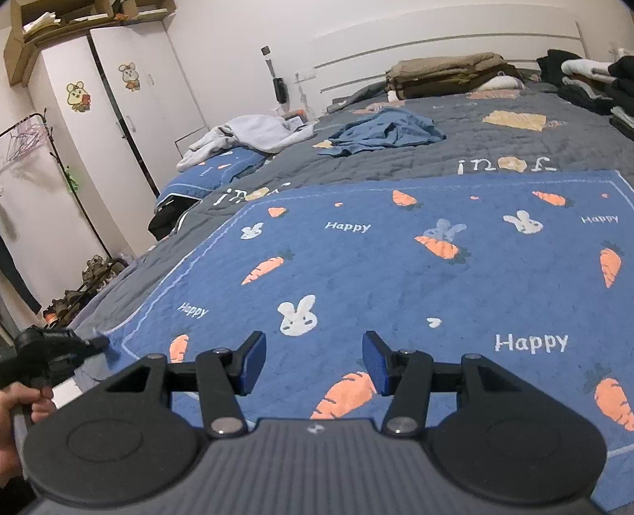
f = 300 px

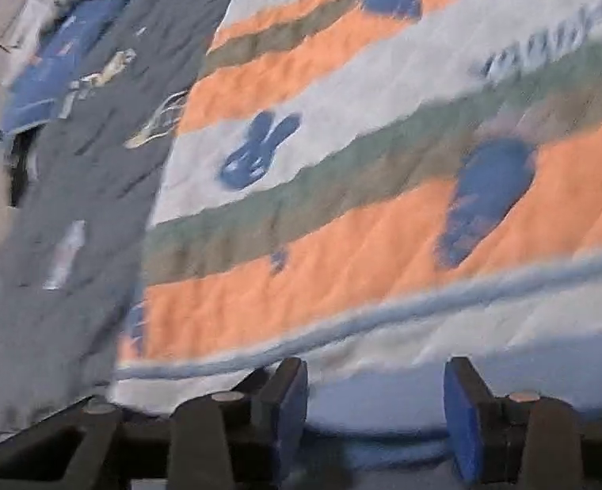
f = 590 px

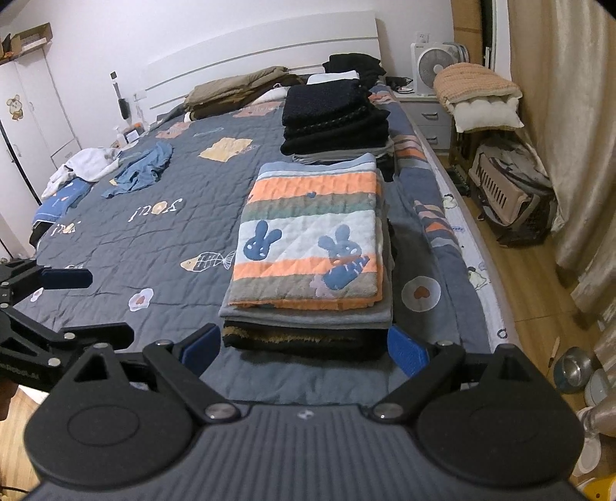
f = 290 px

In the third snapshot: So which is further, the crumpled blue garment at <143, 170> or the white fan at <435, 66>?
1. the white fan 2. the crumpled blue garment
1. the white fan
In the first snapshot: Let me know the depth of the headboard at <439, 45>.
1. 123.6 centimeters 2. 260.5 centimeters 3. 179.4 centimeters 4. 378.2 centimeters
1. 123.6 centimeters
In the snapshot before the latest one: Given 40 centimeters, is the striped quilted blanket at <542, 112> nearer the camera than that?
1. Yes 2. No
1. Yes
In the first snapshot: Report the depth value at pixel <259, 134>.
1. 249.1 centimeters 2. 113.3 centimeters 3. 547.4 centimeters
2. 113.3 centimeters
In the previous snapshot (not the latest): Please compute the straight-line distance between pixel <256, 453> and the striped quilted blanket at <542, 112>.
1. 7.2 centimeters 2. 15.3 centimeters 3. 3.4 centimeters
2. 15.3 centimeters
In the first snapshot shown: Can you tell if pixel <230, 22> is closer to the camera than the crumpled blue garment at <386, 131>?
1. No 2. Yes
1. No
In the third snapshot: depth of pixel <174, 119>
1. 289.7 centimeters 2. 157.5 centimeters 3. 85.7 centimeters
2. 157.5 centimeters
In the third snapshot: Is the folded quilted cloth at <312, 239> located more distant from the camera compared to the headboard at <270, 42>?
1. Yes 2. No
2. No
